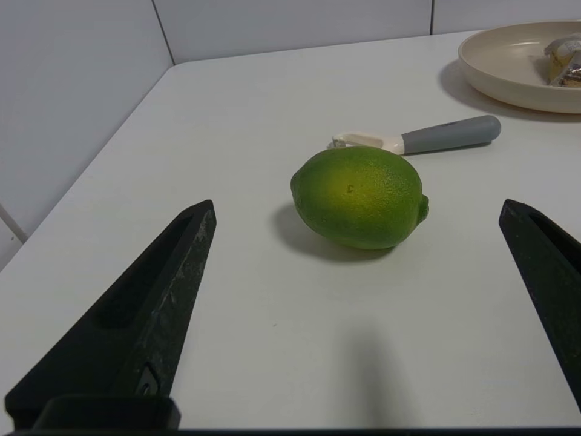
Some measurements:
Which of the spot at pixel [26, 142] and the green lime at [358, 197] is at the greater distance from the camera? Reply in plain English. The farther one is the spot at pixel [26, 142].
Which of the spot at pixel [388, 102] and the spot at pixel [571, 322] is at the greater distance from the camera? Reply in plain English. The farther one is the spot at pixel [388, 102].
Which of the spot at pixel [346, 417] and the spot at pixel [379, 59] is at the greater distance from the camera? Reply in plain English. The farther one is the spot at pixel [379, 59].
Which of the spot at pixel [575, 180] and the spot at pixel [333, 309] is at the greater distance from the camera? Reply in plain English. The farther one is the spot at pixel [575, 180].
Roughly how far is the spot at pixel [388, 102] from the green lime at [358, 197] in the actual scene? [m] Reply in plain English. About 0.242 m.
